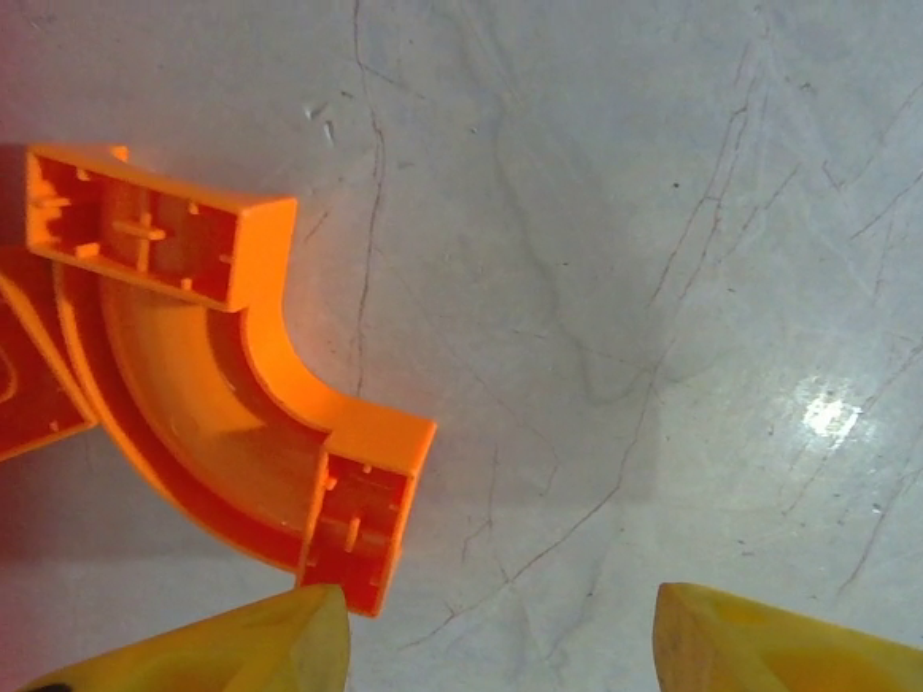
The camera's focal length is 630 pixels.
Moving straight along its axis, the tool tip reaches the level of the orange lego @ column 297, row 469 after 2.2 centimeters.
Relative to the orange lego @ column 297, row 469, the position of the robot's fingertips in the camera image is lower.
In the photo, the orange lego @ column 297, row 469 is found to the left of the gripper.
